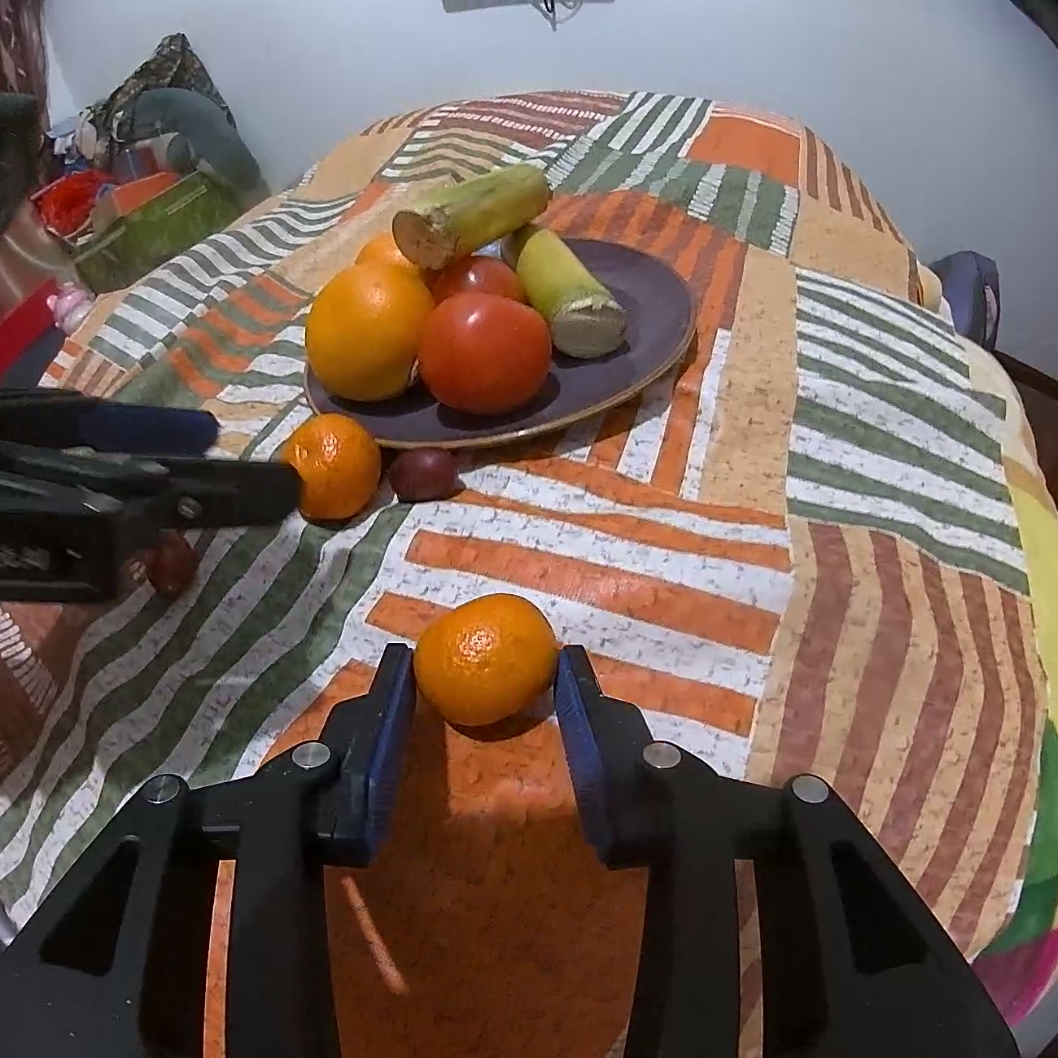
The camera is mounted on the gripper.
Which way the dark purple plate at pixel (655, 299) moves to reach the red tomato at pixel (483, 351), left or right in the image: left.
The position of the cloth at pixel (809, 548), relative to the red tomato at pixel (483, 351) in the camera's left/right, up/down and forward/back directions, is 9.9 cm to the right, 6.9 cm down and 3.9 cm back.
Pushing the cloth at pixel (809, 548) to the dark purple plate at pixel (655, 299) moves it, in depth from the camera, farther
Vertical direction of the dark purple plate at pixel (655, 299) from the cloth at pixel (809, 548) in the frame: up
